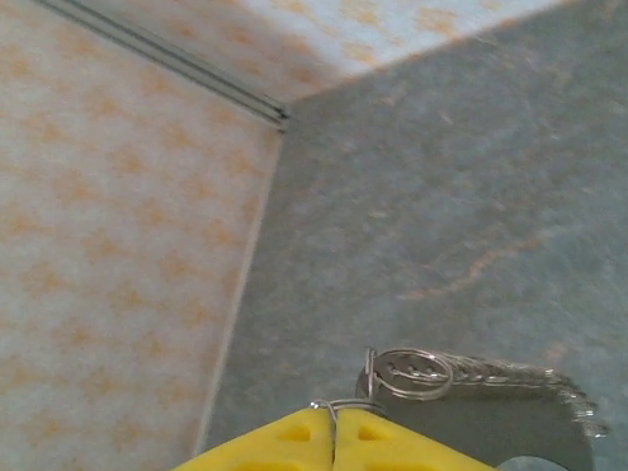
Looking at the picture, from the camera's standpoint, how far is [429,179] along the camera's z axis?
1.847 feet

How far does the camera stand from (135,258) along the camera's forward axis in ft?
2.711

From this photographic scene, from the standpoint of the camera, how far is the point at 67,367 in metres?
0.773

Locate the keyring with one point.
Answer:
(415, 375)

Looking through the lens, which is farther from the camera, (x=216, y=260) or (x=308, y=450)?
(x=216, y=260)

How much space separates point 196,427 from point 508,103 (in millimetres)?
752

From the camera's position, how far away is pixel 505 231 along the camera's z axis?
46.4cm

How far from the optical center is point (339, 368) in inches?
23.32

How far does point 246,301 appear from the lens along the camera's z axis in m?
0.813

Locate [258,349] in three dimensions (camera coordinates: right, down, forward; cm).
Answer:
(-8.3, 17.1, 74.5)

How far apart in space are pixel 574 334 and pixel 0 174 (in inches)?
29.42

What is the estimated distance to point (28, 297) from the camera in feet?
2.427

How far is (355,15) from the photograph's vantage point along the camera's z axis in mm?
615

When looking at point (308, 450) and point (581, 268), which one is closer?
point (308, 450)

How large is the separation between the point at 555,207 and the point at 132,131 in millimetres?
653

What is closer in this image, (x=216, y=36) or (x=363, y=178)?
(x=363, y=178)

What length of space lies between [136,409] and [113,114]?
1.588 ft

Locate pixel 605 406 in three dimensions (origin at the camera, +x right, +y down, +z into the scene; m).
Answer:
(0.216, 0.127, 0.353)
